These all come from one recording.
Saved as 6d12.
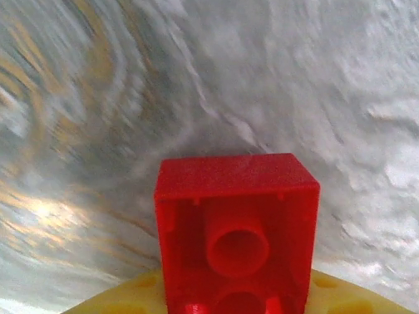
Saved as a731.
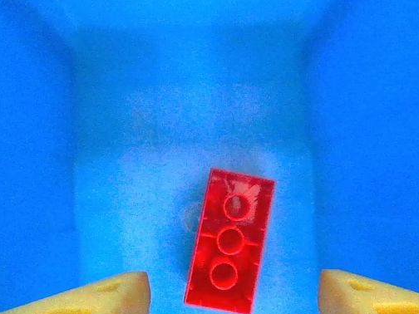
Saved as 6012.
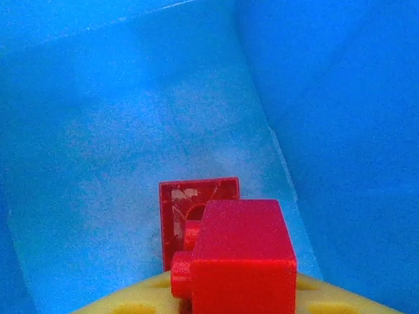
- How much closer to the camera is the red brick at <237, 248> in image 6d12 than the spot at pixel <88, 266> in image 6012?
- 8 cm.
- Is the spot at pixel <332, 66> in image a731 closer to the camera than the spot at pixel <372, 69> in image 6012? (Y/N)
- N.
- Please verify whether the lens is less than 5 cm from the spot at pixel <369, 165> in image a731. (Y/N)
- N.
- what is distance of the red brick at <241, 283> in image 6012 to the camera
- 6 cm.
